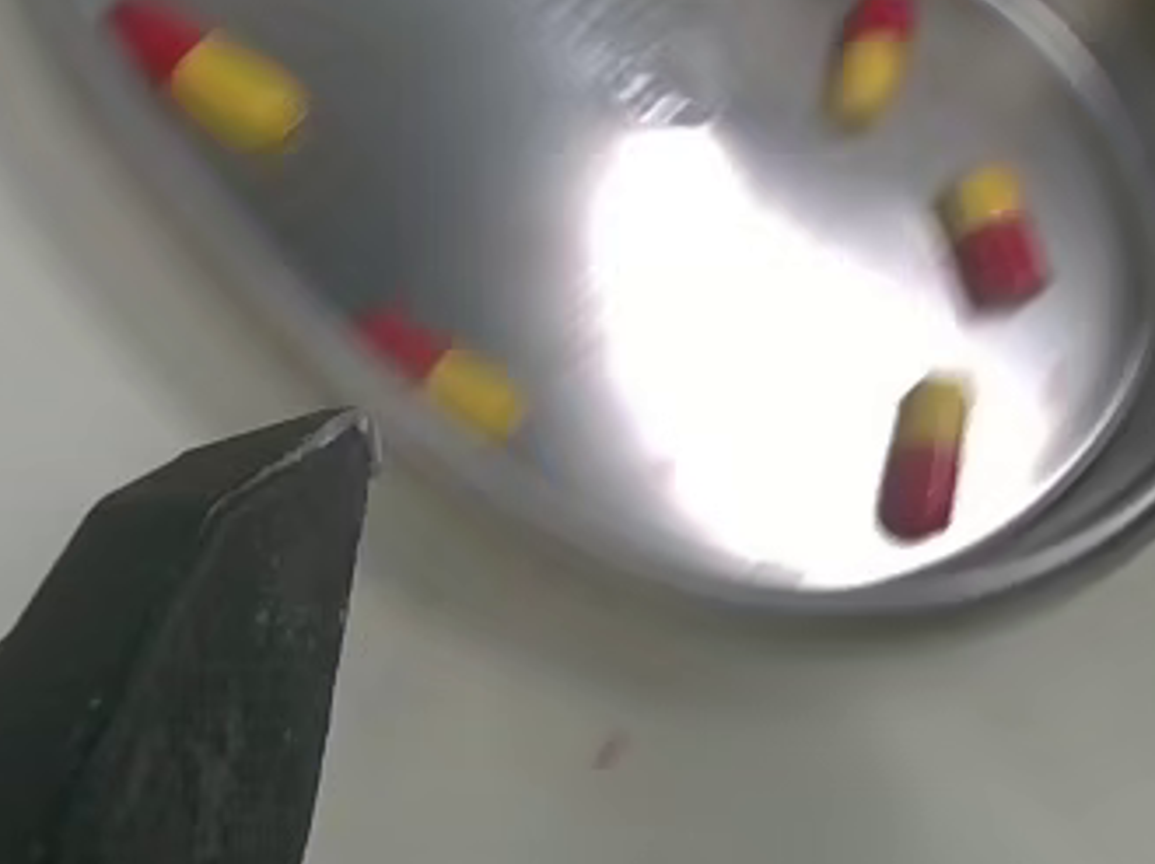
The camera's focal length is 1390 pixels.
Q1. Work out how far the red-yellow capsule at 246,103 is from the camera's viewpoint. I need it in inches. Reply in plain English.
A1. From the lens, the red-yellow capsule at 246,103 is about 5.9 inches away.

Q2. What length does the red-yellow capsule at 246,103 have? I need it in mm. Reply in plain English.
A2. A ruler laid along the red-yellow capsule at 246,103 would read about 23 millimeters.

